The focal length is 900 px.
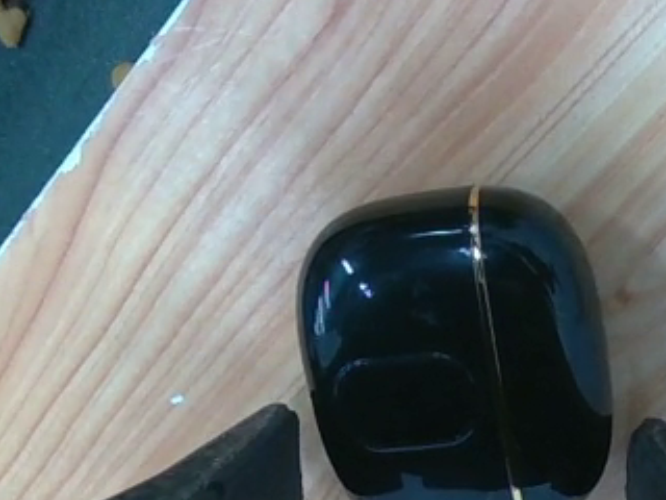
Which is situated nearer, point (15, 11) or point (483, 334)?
point (483, 334)

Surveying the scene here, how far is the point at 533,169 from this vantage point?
0.136 metres

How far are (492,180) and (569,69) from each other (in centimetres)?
2.0

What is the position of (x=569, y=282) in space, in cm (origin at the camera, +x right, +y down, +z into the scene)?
(3.3, 0.4, 12.0)

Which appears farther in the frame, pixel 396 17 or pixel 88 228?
pixel 88 228

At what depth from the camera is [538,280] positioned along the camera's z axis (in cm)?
11.9

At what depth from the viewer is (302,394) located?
6.11 inches

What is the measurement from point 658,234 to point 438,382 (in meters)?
0.043

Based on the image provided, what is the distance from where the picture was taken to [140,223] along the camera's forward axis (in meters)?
0.154

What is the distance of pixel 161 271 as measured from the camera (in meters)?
0.156

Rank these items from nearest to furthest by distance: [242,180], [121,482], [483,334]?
[483,334] < [242,180] < [121,482]

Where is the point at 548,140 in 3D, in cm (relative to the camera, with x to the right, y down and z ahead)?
(3.3, -1.7, 13.5)

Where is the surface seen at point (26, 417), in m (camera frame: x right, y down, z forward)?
(-0.054, 0.030, 0.169)

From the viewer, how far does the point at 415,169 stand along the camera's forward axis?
14.1 centimetres

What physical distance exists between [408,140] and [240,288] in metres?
0.038

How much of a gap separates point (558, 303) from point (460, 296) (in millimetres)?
14

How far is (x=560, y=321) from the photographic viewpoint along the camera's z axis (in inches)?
4.73

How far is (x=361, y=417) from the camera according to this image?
0.129 metres

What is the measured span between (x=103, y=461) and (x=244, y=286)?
45 mm

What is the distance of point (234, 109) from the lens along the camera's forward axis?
0.478 feet

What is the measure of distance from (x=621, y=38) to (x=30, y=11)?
103mm

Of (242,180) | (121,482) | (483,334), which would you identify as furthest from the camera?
(121,482)

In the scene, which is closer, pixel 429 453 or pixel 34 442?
pixel 429 453
